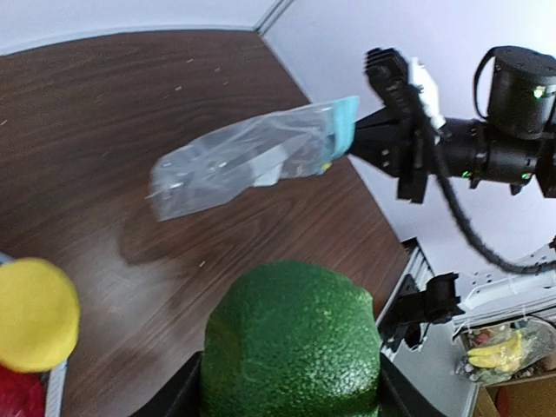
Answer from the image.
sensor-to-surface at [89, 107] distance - 12.8 inches
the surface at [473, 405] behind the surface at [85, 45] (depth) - 12.0 inches
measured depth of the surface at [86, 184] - 11.6 inches
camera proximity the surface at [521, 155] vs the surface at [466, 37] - the surface at [521, 155]
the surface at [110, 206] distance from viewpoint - 12.1 inches
